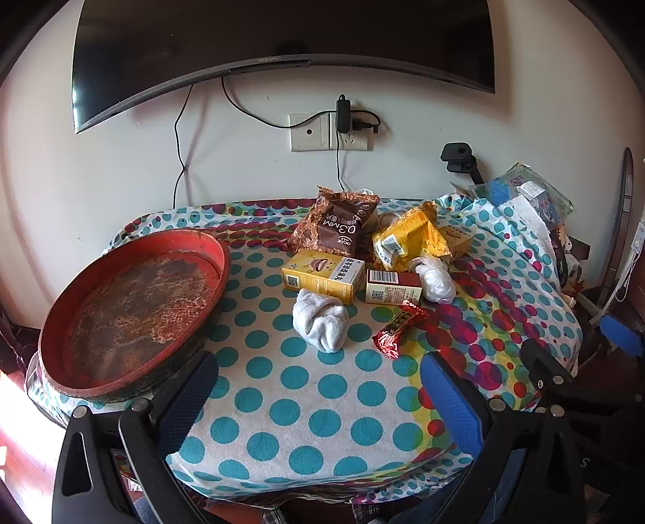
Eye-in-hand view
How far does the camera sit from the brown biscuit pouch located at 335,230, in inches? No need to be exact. Approximately 13 in.
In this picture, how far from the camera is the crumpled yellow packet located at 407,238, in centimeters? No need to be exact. Maybe 29 cm.
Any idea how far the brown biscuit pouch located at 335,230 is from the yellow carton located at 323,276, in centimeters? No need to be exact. Estimated: 9 cm.
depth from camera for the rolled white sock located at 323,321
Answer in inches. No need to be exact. Somewhere near 8 in.
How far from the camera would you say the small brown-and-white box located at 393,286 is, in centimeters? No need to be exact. Estimated at 26 cm.
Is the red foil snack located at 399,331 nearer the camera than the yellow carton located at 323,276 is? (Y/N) Y
